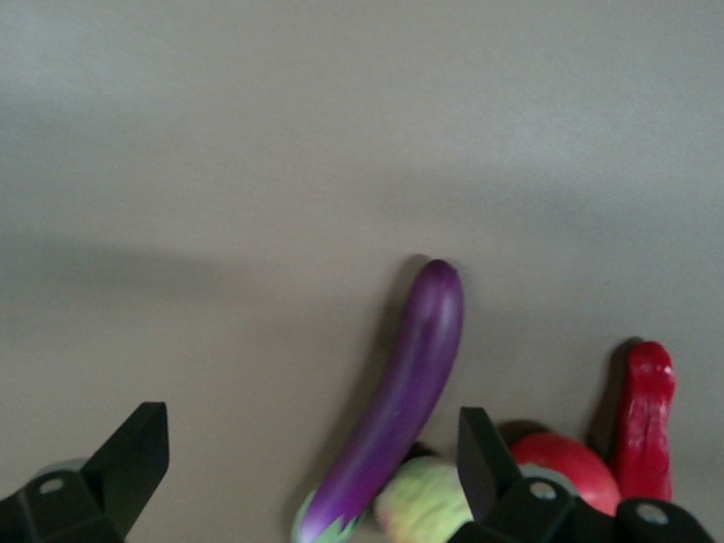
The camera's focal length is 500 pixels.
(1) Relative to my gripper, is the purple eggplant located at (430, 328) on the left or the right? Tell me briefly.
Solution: I'm going with right.
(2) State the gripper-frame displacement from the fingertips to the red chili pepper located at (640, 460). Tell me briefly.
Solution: Go 21.7 cm right, 10.2 cm down and 17.2 cm forward.
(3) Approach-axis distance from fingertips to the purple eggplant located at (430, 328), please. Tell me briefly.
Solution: Approximately 13.6 cm.
